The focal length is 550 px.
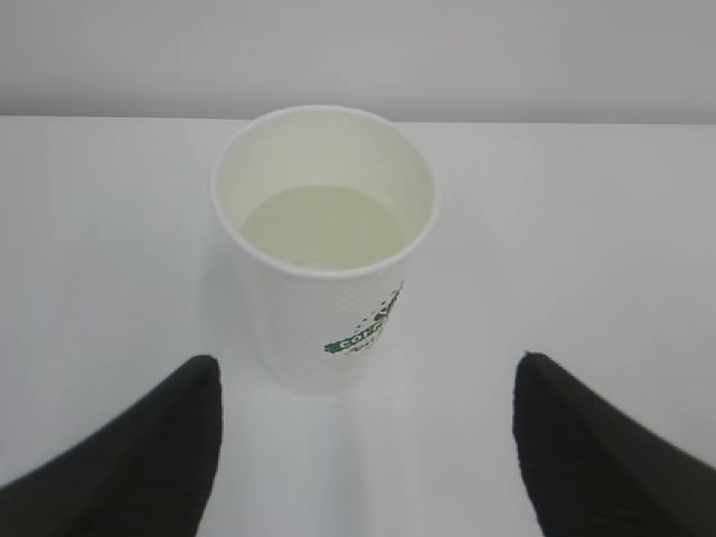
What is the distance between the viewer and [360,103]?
46.2cm

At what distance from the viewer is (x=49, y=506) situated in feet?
0.219

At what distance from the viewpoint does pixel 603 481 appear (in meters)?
0.082

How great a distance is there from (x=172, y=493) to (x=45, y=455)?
8.74 inches

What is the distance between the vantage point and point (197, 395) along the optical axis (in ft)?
0.340

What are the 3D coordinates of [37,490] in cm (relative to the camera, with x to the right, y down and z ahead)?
(-4.1, 3.0, 7.1)

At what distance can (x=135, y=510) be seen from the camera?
8.0 centimetres

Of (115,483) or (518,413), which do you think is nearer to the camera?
(115,483)

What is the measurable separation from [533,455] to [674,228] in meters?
0.370

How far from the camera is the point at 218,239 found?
1.228ft

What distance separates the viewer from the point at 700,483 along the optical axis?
7.2 centimetres

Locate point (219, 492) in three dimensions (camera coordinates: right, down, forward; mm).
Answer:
(-65, 111, 256)

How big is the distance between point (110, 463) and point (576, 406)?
7.3 centimetres

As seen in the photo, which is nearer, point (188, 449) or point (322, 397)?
point (188, 449)

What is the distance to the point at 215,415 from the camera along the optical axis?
0.115m

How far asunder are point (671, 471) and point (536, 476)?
0.119 ft
